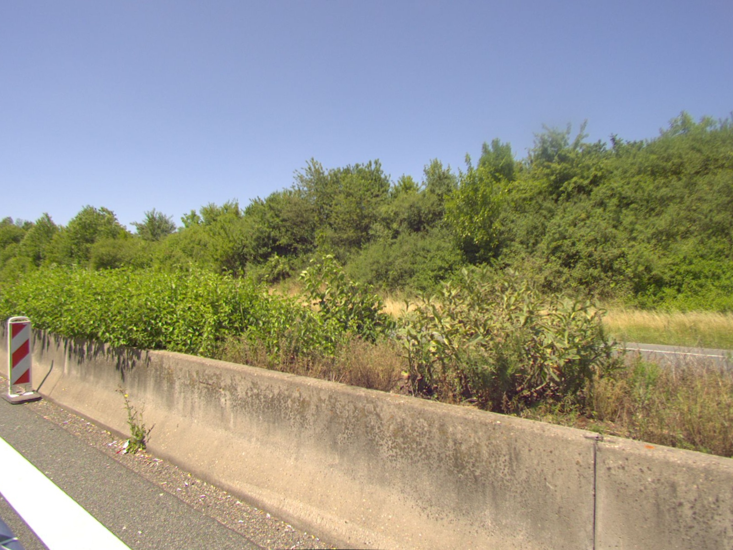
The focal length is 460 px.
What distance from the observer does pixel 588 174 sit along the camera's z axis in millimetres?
26870

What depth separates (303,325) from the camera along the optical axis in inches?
167

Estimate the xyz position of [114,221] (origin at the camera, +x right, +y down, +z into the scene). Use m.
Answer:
(-40.61, -8.45, 70.79)

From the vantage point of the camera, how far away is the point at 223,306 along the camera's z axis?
15.3ft

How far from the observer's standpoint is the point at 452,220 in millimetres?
27087

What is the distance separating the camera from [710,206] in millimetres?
21274

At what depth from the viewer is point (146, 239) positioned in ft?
211

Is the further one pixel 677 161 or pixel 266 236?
pixel 266 236

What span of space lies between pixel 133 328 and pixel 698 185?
87.3 ft

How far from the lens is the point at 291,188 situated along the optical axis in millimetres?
39142

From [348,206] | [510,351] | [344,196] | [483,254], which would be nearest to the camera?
[510,351]

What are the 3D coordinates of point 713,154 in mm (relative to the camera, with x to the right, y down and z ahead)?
(16947, -5754, 23711)

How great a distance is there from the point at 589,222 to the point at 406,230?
38.9 feet

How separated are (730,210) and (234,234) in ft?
122

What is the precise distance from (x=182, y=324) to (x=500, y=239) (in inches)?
1012

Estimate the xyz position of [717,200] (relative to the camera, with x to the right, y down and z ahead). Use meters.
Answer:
(15.79, -3.30, 21.90)

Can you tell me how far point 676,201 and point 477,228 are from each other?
30.8 feet

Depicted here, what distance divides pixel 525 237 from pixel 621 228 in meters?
4.68

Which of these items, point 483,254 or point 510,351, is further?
point 483,254

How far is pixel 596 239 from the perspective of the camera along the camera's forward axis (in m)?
23.1

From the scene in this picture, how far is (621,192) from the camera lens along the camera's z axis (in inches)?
952

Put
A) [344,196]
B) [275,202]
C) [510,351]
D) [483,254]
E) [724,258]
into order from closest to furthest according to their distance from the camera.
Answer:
1. [510,351]
2. [724,258]
3. [483,254]
4. [344,196]
5. [275,202]

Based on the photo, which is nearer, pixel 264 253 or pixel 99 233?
pixel 264 253
